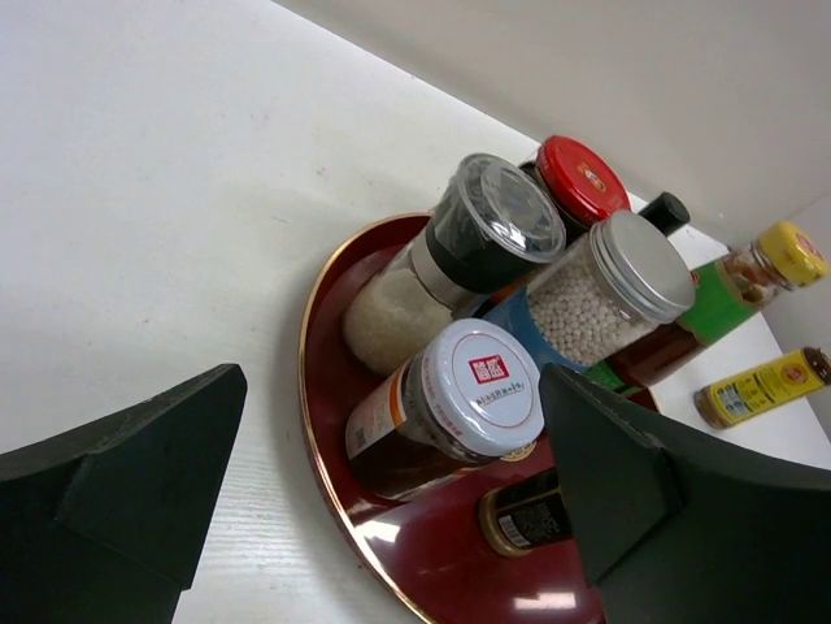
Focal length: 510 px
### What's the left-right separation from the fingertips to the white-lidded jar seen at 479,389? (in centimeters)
Right by 3.6 centimeters

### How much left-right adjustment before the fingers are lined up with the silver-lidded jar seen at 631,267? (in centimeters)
Right by 10.4 centimeters

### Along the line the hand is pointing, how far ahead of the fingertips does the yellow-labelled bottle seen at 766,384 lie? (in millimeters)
Around 156 millimeters

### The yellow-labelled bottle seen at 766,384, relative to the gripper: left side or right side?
Right

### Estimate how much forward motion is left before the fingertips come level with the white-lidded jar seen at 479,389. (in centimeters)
Around 3.0 centimeters

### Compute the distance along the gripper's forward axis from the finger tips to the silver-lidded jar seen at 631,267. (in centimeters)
Around 7.6 centimeters

